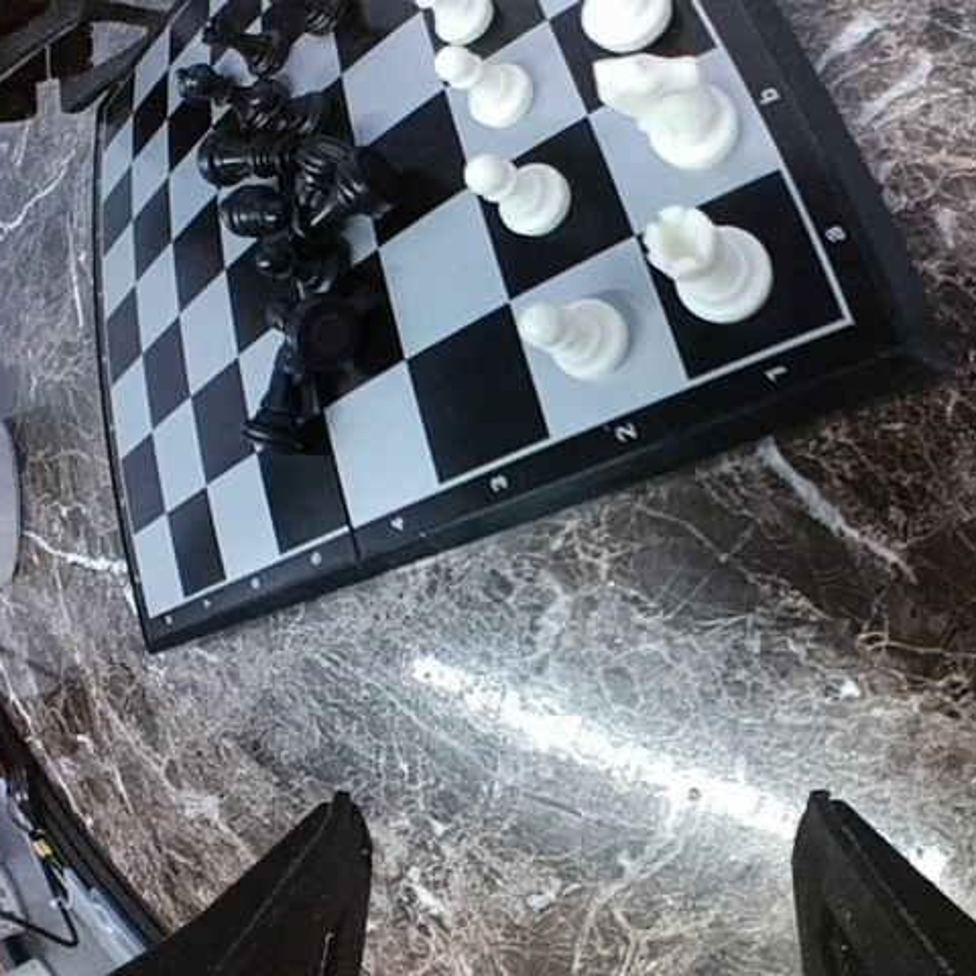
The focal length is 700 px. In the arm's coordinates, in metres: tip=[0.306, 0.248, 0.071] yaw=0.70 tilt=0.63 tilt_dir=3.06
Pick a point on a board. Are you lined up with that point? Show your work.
Board: pixel (456, 436)
Spot straight below the gripper: (708, 719)
Offset right in the image ~ -0.054 m
Offset up in the image ~ 0.063 m
Image right, in the arm's axes = (cos(yaw), sin(yaw)) = (cos(0.70), sin(0.70)) = (0.765, 0.644)
Image up, in the arm's axes = (-sin(yaw), cos(yaw)) = (-0.644, 0.765)
Move = offset right * image right + offset up * image up = -0.054 * (0.765, 0.644) + 0.063 * (-0.644, 0.765) = (-0.082, 0.013) m
Goal = tip + move = (0.306, 0.248) + (-0.082, 0.013) = (0.224, 0.261) m
Distance to move = sqrt((-0.082)**2 + 0.013**2) = 0.083 m
Lined up (within 0.02 m)? 0.083 >= 0.02, so no
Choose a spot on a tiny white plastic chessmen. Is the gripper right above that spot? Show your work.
Tiny white plastic chessmen: pixel (586, 334)
Spot straight below the gripper: (708, 719)
Offset right in the image ~ -0.018 m
Offset up in the image ~ 0.081 m
Image right, in the arm's axes = (cos(yaw), sin(yaw)) = (cos(0.70), sin(0.70)) = (0.765, 0.644)
Image up, in the arm's axes = (-sin(yaw), cos(yaw)) = (-0.644, 0.765)
Move = offset right * image right + offset up * image up = -0.018 * (0.765, 0.644) + 0.081 * (-0.644, 0.765) = (-0.066, 0.050) m
Goal = tip + move = (0.306, 0.248) + (-0.066, 0.050) = (0.240, 0.298) m
Distance to move = sqrt((-0.066)**2 + 0.050**2) = 0.083 m
Lined up (within 0.02 m)? 0.083 >= 0.02, so no
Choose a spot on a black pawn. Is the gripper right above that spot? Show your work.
Black pawn: pixel (265, 51)
Spot straight below the gripper: (708, 719)
Offset right in the image ~ -0.138 m
Offset up in the image ~ 0.199 m
Image right, in the arm's axes = (cos(yaw), sin(yaw)) = (cos(0.70), sin(0.70)) = (0.765, 0.644)
Image up, in the arm's axes = (-sin(yaw), cos(yaw)) = (-0.644, 0.765)
Move = offset right * image right + offset up * image up = -0.138 * (0.765, 0.644) + 0.199 * (-0.644, 0.765) = (-0.234, 0.063) m
Goal = tip + move = (0.306, 0.248) + (-0.234, 0.063) = (0.072, 0.311) m
Distance to move = sqrt((-0.234)**2 + 0.063**2) = 0.242 m
Lined up (within 0.02 m)? 0.242 >= 0.02, so no
